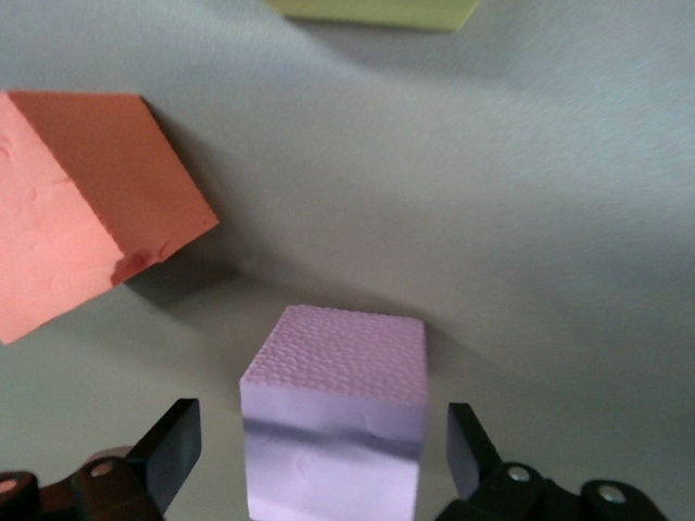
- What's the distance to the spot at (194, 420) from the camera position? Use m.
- about 0.146 m
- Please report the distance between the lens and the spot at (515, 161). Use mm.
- about 155 mm
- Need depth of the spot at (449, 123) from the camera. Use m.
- about 0.154 m
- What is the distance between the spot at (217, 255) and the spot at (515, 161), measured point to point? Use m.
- about 0.127 m
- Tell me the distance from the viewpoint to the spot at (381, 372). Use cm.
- about 14.0 cm
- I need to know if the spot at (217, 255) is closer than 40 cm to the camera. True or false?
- true
